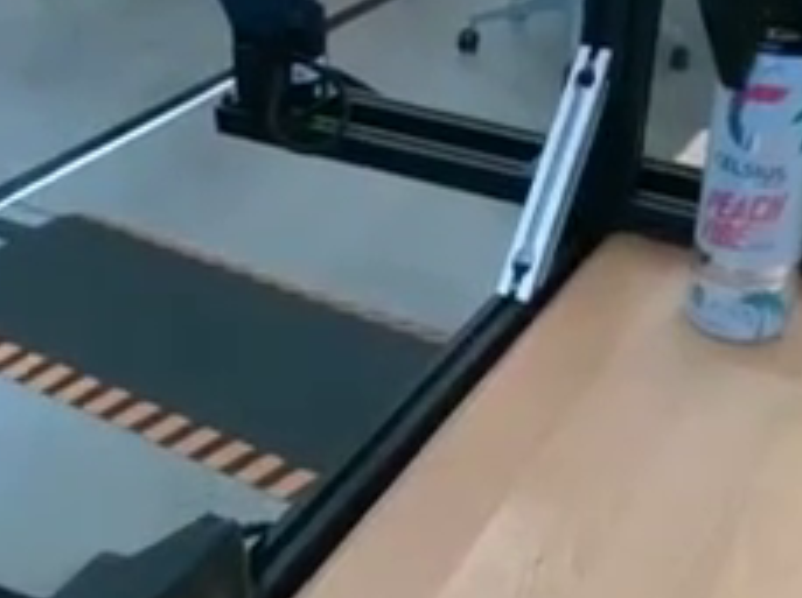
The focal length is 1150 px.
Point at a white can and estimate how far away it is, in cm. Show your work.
Pixel: (761, 148)
Edge pixels: (728, 337), (785, 52)
Size in pixels = sqrt((785 - 728)**2 + (337 - 52)**2) = 291 px
Real size ~ 14.6 cm
Distance = focal length * real size / size in pixels = 1150 * 14.6 / 291 = 57.7 cm
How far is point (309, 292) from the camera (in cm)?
205.5
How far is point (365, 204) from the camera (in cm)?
236.8
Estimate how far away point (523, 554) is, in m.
0.453
